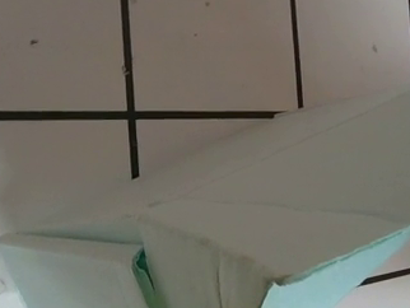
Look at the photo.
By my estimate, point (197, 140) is 9.8 inches from the camera.
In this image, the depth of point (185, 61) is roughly 9.9 inches.
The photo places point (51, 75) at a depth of 8.6 inches.
